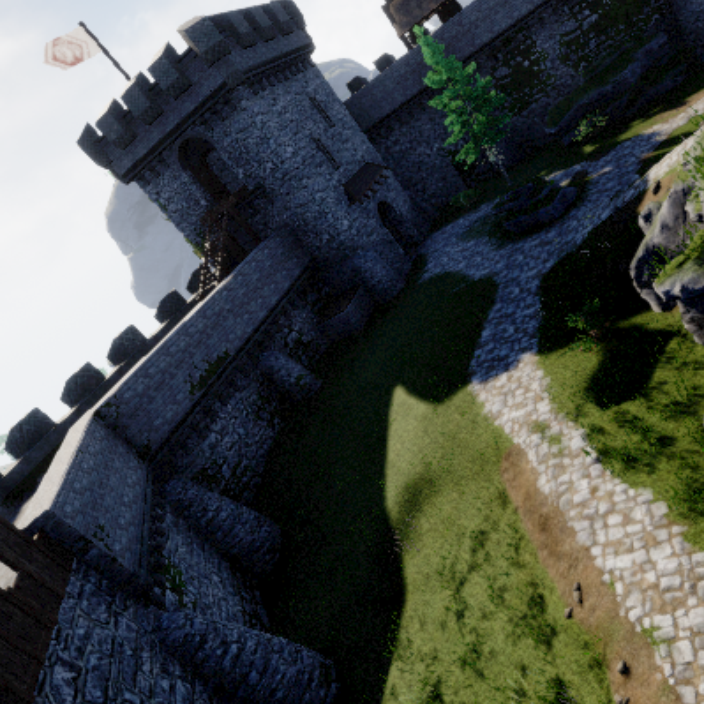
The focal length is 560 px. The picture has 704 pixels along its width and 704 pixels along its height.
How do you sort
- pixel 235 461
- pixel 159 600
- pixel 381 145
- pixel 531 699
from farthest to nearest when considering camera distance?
1. pixel 381 145
2. pixel 235 461
3. pixel 159 600
4. pixel 531 699

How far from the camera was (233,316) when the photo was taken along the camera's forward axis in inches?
1107

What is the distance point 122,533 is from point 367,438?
31.0ft

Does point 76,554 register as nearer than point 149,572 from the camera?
Yes

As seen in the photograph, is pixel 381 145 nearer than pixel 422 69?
No

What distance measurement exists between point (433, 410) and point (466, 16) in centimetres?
2944

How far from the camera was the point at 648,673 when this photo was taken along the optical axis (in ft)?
28.8

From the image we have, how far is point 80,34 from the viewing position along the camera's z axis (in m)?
31.2

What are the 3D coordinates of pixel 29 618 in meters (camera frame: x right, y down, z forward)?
(-5.65, 4.73, 11.32)

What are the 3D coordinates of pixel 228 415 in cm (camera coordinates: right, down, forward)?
(-529, 274, 2641)

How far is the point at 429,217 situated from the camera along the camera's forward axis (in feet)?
135

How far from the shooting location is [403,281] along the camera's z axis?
3343cm

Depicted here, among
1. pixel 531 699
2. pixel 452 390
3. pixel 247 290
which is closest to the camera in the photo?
pixel 531 699

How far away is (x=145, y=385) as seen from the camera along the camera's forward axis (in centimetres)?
2343

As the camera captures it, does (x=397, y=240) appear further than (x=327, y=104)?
Yes

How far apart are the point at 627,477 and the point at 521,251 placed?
15088 mm

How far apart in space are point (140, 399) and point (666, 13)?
37077mm

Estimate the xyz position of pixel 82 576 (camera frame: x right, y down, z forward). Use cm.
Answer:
(-589, 496, 1391)

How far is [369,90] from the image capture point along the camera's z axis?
134 feet

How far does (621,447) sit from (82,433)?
1611 centimetres

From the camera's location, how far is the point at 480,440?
17.0 metres

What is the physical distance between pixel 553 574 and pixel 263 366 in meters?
19.1

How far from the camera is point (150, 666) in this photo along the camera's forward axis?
1325 cm
